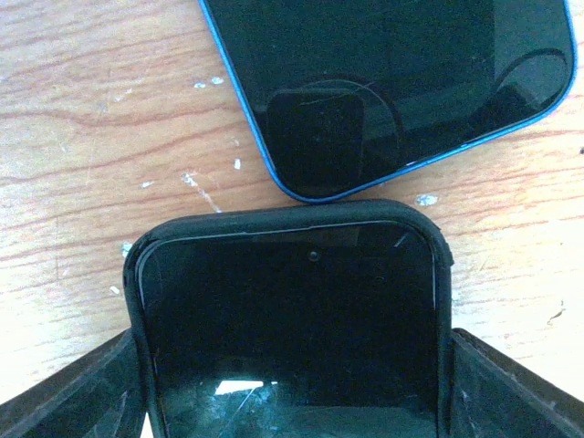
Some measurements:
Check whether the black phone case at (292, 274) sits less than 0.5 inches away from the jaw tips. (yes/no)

no

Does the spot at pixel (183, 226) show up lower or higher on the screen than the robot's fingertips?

higher

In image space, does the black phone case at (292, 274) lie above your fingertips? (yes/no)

yes

